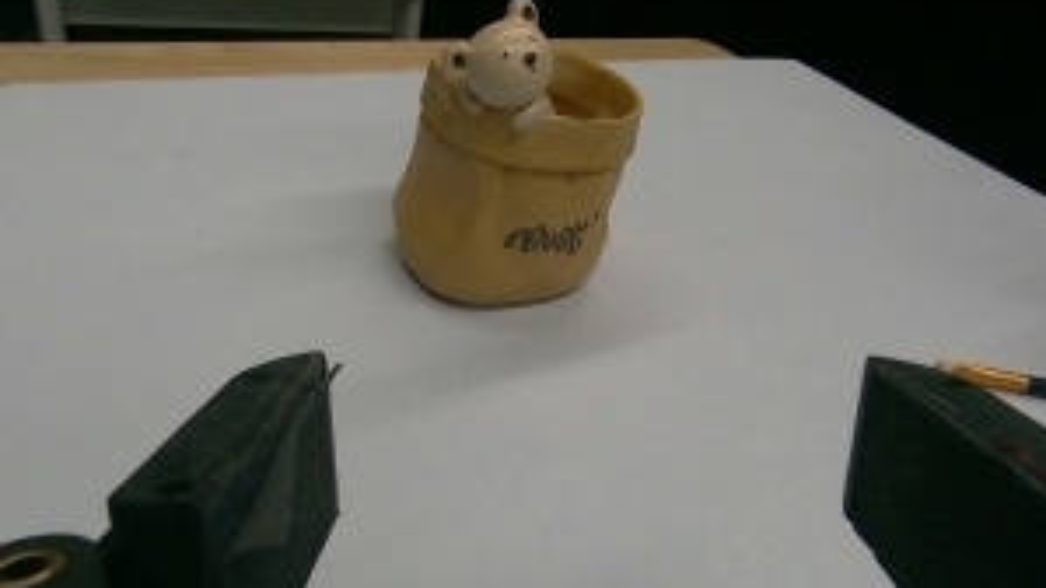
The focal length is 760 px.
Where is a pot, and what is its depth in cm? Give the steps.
Position in the image: (523, 183)
Edge pixels: (471, 303), (551, 42)
Size in pixels = √((551 - 471)² + (303 - 42)²) = 273 px
Real size ≈ 9.5 cm
Distance = focal length × real size / size in pixels = 760 × 9.5 / 273 = 26.4 cm
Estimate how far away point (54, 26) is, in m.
1.408
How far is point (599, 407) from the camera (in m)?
0.265
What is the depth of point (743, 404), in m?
0.284
